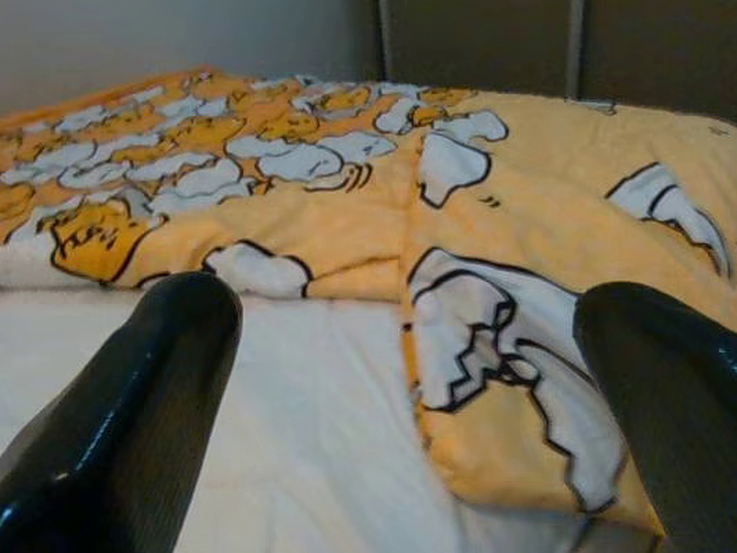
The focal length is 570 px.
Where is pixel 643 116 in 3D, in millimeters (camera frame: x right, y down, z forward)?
(383, -222, 768)

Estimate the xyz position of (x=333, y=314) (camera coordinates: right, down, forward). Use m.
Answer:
(-0.029, 0.032, 0.473)

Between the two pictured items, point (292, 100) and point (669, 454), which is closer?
point (669, 454)

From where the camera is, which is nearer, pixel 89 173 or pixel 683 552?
pixel 683 552

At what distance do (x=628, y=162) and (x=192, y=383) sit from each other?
25.82 inches

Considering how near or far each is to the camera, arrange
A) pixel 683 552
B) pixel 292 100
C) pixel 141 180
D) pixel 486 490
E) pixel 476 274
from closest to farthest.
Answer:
pixel 683 552
pixel 486 490
pixel 476 274
pixel 141 180
pixel 292 100

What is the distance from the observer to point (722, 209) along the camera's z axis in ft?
1.952

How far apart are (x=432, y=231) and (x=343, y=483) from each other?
0.723 ft

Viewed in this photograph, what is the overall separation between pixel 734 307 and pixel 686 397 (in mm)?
427

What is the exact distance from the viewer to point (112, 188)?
78.0 cm

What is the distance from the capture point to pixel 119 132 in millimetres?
1032

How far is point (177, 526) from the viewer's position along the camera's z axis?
0.082 meters

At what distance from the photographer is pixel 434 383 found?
1.240 feet

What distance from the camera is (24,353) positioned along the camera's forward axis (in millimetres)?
486

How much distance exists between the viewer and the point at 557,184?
1.675 feet

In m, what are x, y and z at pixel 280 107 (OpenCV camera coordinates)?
(-0.160, -0.307, 1.008)

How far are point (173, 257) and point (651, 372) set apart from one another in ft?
1.654

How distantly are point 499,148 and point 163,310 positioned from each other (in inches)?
26.44

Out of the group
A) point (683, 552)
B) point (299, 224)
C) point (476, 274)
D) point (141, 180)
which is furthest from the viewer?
point (141, 180)

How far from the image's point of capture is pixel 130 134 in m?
1.005

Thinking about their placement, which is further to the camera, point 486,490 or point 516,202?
point 516,202

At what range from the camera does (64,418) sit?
0.207ft

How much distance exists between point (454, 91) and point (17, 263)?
711 mm
